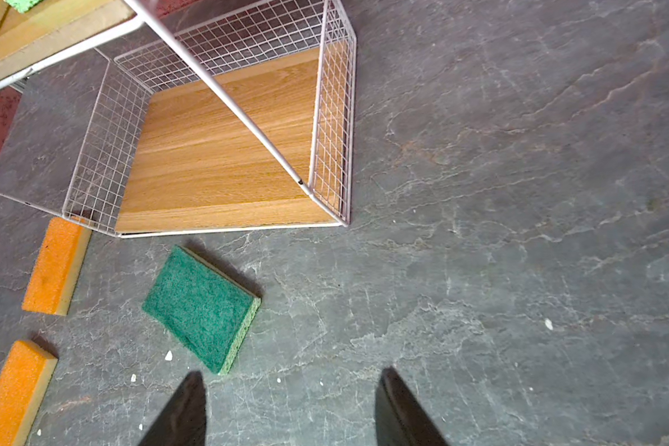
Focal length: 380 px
If a conveyor moved the green sponge at (199, 304) sideways until it reached the gripper, would it carry the green sponge at (199, 304) left or right in the camera image? Right.
If one sentence says the bottom board at (206, 177) is not left of centre and another says the bottom board at (206, 177) is not right of centre, which sentence is correct, the second or the first? The second.
